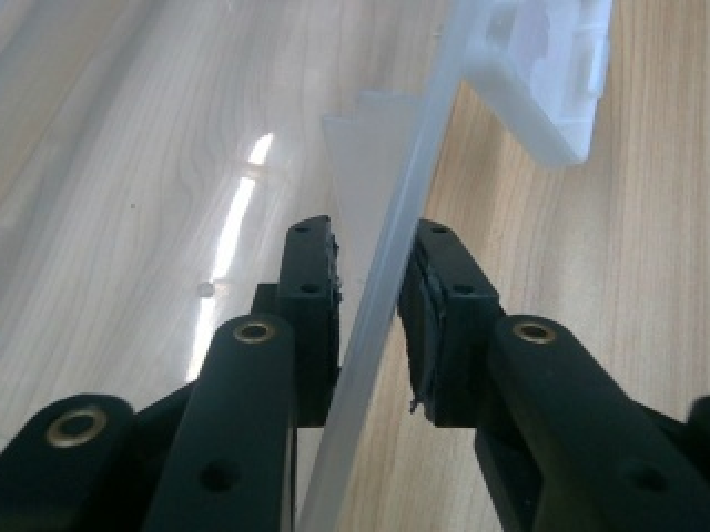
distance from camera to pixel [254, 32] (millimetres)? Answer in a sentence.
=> The estimated depth of pixel [254, 32] from the camera is 228 millimetres.
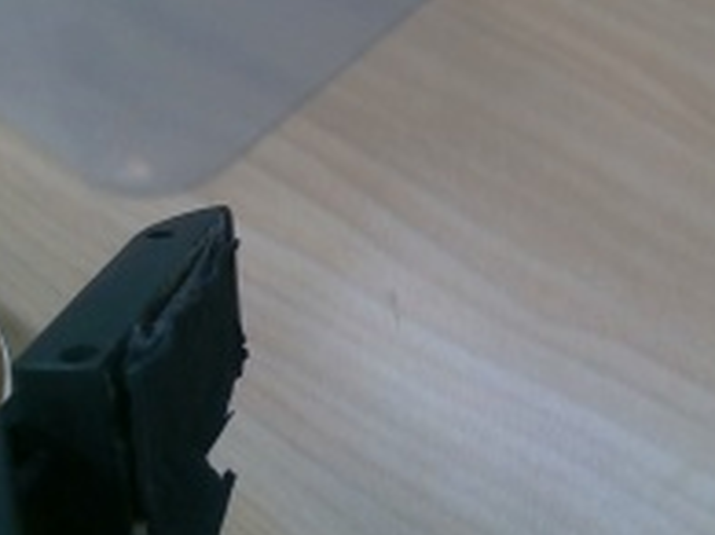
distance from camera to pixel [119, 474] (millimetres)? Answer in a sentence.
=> The estimated depth of pixel [119, 474] from the camera is 70 millimetres.
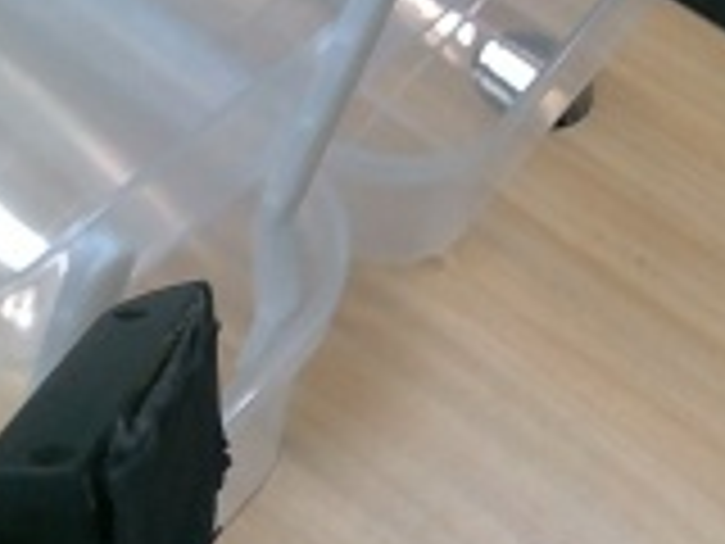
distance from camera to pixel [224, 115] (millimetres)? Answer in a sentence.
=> The estimated depth of pixel [224, 115] from the camera is 338 millimetres.
